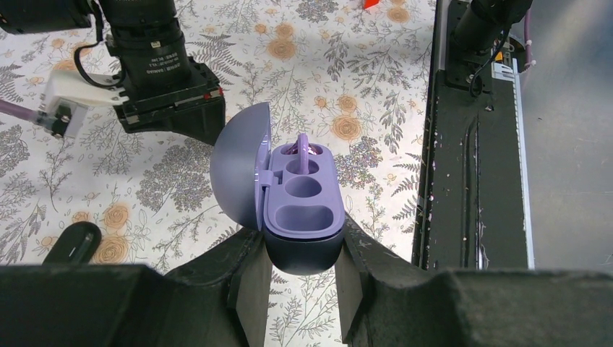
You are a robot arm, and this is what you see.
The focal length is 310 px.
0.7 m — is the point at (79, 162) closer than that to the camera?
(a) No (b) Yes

(b) Yes

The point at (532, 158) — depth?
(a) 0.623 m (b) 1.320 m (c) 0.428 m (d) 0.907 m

(c) 0.428 m

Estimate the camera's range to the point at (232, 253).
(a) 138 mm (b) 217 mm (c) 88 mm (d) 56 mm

(c) 88 mm

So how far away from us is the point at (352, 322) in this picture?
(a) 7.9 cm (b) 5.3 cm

(a) 7.9 cm

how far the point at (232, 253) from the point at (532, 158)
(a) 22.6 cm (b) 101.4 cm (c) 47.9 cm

(c) 47.9 cm

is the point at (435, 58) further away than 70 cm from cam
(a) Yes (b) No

(b) No

